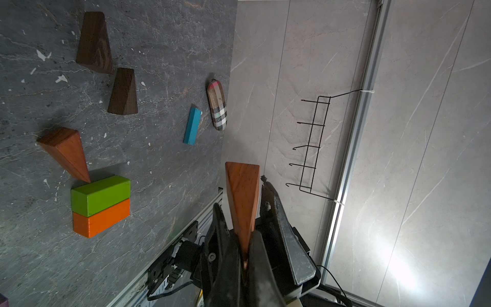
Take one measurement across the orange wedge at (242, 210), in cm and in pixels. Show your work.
Real span ≈ 5.0 cm
Endpoints: (242, 163), (242, 259)
Apparent span = 259 - 163 = 96 px
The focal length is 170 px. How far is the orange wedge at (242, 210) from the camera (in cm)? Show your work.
Distance from the camera = focal length · real span / apparent span = 170 · 5.0 / 96 = 8.9 cm
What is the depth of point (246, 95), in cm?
69.5
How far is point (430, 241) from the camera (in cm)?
58.0
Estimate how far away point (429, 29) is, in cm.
50.4
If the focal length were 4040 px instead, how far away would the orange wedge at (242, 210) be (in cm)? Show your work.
Distance from the camera = focal length · real span / apparent span = 4040 · 5.0 / 96 = 210.4 cm
